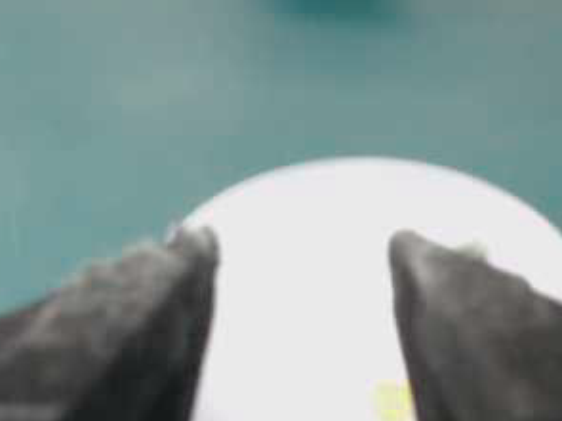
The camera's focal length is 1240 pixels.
3D distance between the spot at 120,23 and the spot at 88,168 (centimeters):
12.4
the spot at 172,197 distance from lens (centimeters):
55.5
camera-to-spot at 252,336 distance (centimeters):
45.0
farther from camera (the spot at 92,235 vs the spot at 216,221):
spot at 92,235
